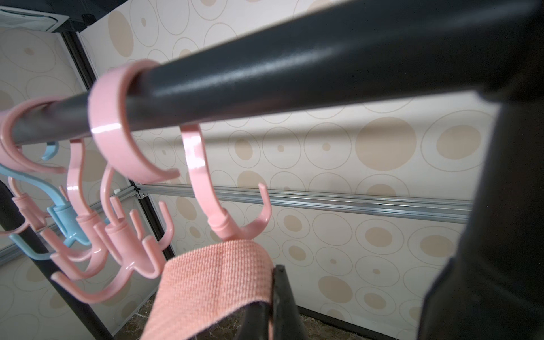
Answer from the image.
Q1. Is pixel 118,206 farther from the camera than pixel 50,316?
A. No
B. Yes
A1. A

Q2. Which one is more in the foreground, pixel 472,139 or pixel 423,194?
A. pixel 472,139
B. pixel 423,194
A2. A

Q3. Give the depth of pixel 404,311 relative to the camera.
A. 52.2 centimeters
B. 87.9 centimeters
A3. A

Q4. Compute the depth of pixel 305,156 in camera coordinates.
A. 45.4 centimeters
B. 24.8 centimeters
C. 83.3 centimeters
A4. A

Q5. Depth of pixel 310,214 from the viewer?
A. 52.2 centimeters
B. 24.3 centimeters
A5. A

